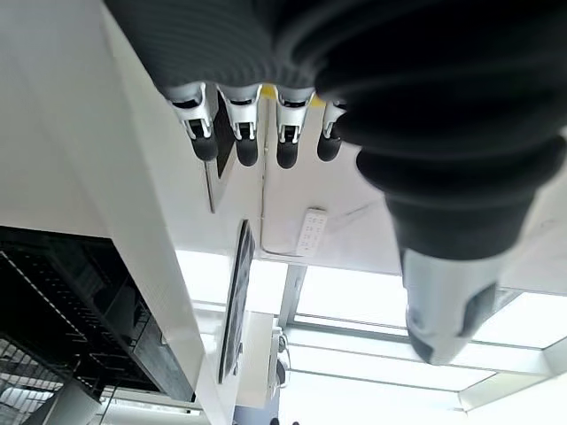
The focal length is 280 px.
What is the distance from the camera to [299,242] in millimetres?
1010

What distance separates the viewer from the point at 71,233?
0.791 ft

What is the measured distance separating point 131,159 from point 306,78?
0.102 meters

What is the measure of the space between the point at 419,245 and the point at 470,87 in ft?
0.122

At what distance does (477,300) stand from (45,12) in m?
0.163

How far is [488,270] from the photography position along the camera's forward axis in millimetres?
71

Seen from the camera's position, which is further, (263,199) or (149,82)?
(263,199)

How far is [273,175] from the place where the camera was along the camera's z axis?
81.4cm

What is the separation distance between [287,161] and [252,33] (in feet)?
0.337

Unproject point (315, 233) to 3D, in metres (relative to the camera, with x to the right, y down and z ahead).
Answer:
(0.091, 0.019, 0.952)

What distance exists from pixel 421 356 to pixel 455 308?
1.52 inches

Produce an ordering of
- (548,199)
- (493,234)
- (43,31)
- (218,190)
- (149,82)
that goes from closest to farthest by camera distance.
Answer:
(493,234)
(43,31)
(149,82)
(218,190)
(548,199)

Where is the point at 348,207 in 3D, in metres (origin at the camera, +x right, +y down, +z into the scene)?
(0.188, -0.064, 0.880)

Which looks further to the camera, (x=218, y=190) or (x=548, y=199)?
(x=548, y=199)

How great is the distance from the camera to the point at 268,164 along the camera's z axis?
0.787m

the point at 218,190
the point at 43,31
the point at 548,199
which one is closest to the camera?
the point at 43,31

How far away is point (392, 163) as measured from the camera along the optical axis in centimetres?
6.3

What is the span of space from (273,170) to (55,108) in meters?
0.700

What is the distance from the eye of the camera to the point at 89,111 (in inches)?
4.49

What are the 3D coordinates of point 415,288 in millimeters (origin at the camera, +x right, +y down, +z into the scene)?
(38, 18, 84)

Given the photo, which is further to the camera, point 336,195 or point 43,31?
point 336,195

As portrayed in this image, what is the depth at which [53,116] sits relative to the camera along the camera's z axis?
0.116m

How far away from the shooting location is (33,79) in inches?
4.13
